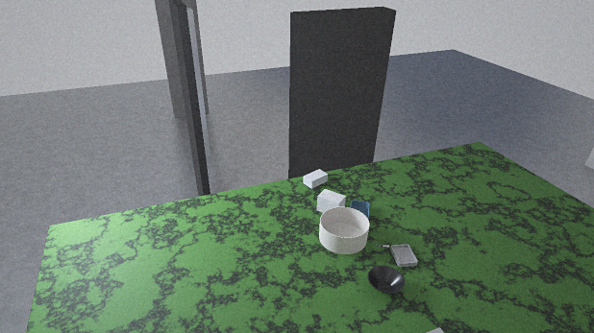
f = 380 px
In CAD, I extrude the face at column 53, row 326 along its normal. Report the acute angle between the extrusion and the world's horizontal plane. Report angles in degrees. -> 90
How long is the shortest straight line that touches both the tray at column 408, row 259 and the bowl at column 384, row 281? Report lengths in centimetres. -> 4.7
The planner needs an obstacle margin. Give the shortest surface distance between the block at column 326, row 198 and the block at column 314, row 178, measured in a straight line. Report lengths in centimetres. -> 8.6
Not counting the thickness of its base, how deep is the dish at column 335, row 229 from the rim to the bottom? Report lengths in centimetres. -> 5.7
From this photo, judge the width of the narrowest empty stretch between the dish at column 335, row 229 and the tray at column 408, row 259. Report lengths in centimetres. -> 6.6
